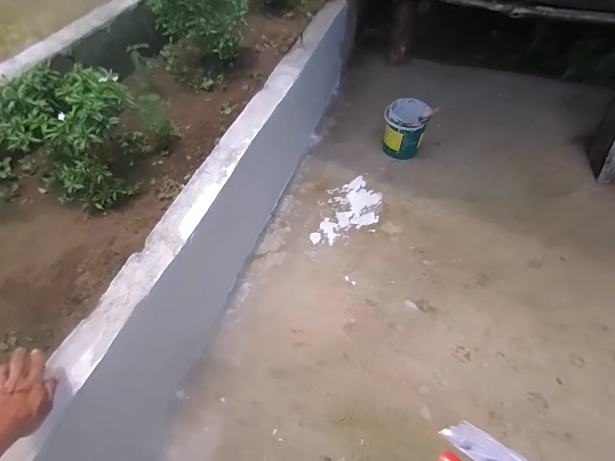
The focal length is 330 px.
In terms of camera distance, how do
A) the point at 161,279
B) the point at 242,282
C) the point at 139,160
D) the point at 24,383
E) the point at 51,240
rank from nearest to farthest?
the point at 24,383 → the point at 161,279 → the point at 51,240 → the point at 139,160 → the point at 242,282

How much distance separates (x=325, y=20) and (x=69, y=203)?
1.24 meters

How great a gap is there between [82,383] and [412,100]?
1506mm

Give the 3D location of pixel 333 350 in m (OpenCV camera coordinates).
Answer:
(0.082, 0.375, 1.030)

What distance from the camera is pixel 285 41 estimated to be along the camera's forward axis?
145.1 cm

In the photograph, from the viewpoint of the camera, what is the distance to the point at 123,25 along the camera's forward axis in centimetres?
122.3

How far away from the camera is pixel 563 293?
1169mm

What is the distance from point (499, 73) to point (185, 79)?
1.73m

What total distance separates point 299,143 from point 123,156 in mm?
721

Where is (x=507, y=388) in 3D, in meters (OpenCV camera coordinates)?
(0.580, 0.459, 0.957)

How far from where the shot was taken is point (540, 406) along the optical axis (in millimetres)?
932

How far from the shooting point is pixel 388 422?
35.04 inches

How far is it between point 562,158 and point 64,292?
207.9cm

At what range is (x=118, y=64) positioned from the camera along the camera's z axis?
1.27 meters

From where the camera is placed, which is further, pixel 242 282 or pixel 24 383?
pixel 242 282

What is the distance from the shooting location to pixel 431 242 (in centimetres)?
126.1

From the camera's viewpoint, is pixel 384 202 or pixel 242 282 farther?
pixel 384 202

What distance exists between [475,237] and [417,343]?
0.52 m

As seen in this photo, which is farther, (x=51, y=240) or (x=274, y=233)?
(x=274, y=233)

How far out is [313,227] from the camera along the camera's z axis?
1.29m

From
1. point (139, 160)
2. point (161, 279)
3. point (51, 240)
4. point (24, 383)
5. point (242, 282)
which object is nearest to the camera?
point (24, 383)

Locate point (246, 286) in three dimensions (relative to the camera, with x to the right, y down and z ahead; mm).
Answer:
(-212, 196, 1157)

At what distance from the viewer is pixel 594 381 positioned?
96.0cm
